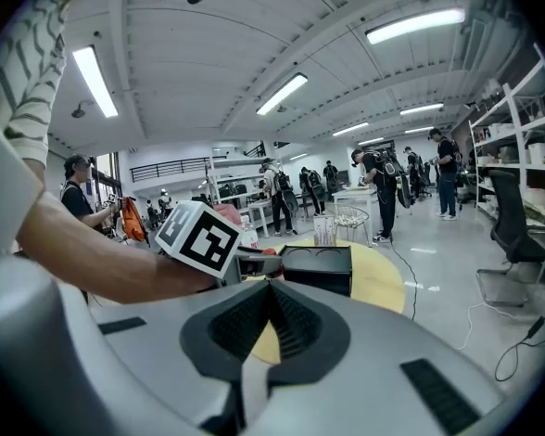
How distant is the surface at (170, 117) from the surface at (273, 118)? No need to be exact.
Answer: It comes to 99 in.
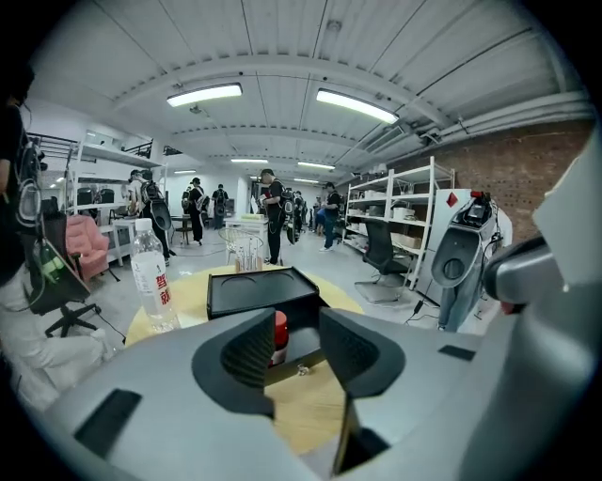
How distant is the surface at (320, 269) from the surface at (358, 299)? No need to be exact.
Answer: It comes to 37 in.
